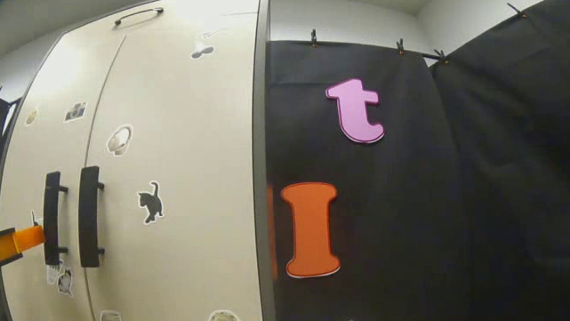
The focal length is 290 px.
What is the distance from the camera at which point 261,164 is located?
14.20 inches

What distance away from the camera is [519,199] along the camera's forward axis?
2.139 feet

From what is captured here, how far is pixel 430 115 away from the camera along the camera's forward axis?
0.965 metres

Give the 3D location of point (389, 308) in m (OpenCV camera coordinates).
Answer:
(0.331, 0.515, 0.726)

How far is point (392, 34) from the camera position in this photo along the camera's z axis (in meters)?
1.632

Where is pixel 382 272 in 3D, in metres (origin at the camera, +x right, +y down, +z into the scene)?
(0.305, 0.382, 0.768)

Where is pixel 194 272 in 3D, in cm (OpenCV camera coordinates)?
(-11.4, 14.8, 30.6)

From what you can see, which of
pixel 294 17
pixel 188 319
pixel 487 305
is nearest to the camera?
pixel 188 319

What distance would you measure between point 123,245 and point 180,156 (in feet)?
0.503

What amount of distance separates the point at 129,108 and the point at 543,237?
1.041m

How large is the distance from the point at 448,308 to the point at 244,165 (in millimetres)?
890

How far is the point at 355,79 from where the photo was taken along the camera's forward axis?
1007 millimetres

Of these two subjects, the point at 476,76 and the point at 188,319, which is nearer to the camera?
the point at 188,319

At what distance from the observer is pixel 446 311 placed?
28.08 inches

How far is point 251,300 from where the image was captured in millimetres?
297

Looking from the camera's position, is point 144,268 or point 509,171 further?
point 509,171

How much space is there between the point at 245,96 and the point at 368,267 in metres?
0.678

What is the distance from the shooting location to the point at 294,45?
106.6cm

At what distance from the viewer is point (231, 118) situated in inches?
14.93

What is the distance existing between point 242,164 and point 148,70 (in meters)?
0.258

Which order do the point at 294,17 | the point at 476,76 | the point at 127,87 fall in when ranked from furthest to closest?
the point at 294,17
the point at 476,76
the point at 127,87

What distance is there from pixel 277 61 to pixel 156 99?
730 millimetres

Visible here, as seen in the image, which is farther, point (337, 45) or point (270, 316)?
point (337, 45)
